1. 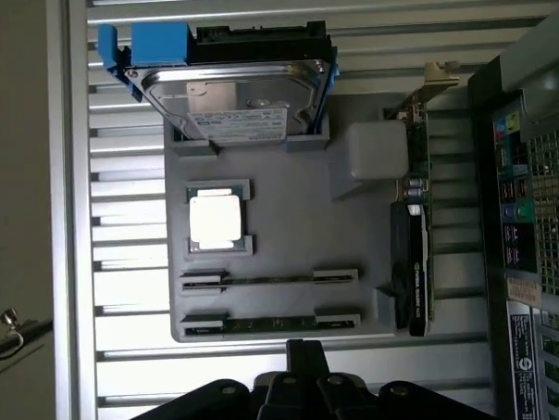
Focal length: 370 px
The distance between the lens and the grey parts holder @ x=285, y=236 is 315 mm.
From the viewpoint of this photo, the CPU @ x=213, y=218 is 302 mm away.
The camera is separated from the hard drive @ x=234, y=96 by 199 mm.
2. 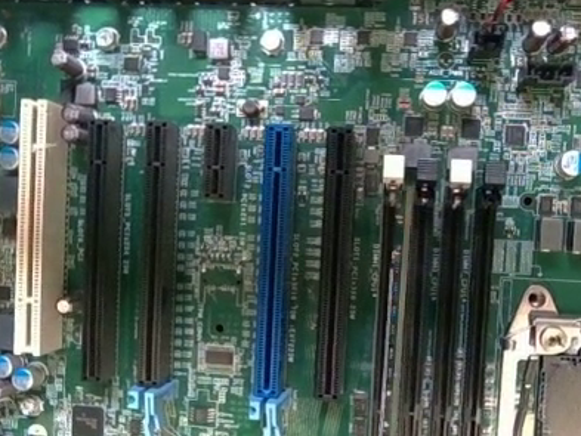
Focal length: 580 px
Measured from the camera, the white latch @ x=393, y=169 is 180 mm away.
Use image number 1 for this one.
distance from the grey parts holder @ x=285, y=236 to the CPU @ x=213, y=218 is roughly 63 mm
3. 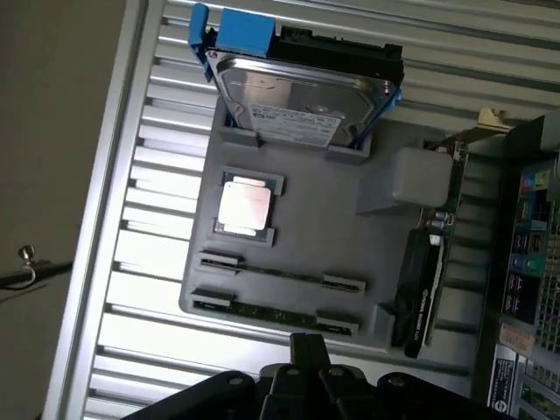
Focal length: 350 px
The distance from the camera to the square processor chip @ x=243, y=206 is 303 mm.
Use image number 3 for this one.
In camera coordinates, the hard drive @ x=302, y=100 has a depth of 201 mm.
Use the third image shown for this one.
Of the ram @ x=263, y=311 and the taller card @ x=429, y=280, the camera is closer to the taller card.
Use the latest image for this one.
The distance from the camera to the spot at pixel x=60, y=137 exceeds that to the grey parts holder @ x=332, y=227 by 921 mm.
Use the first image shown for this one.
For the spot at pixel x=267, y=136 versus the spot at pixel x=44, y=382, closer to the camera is the spot at pixel x=267, y=136.
